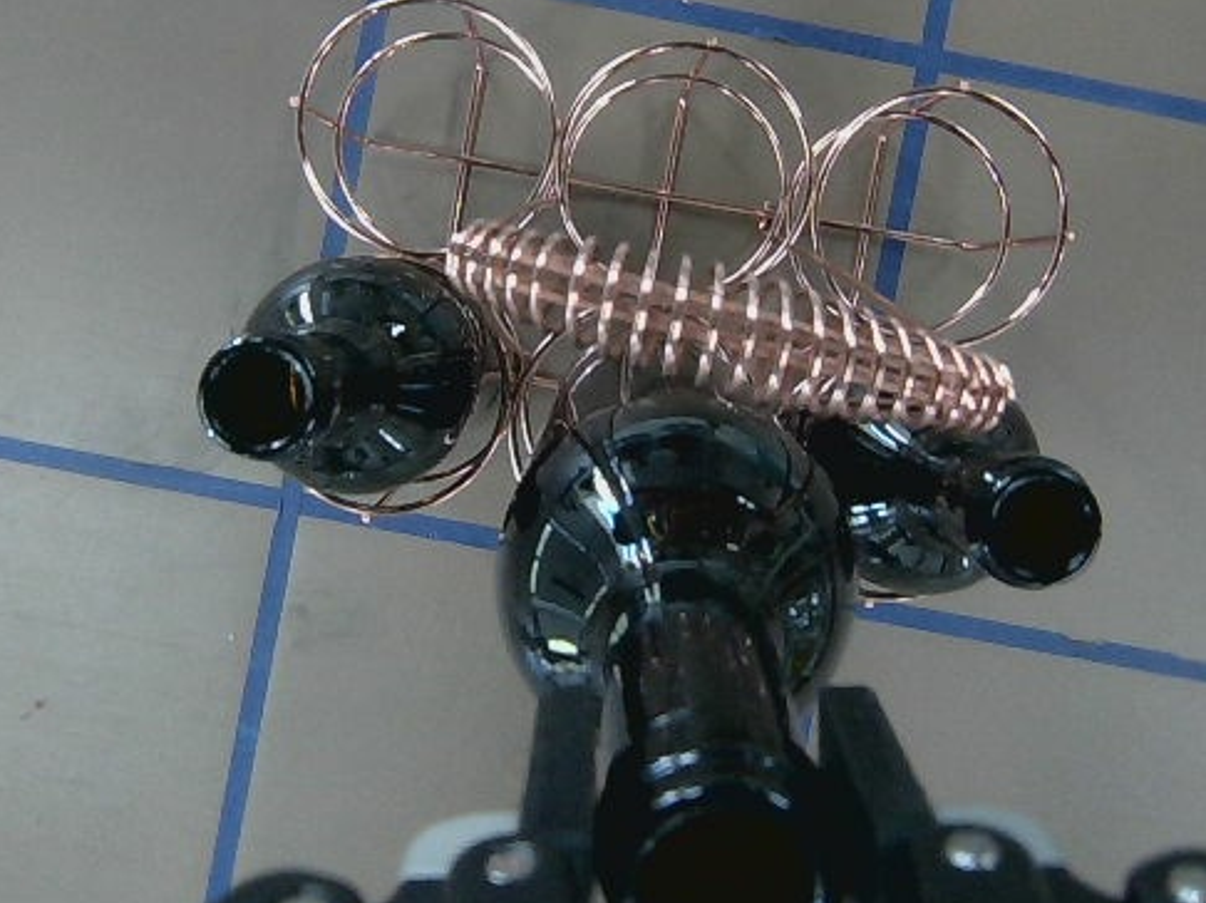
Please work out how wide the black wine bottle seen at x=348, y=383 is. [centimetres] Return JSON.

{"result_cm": 6.8}

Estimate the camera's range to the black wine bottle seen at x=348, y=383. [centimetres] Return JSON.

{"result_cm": 26.4}

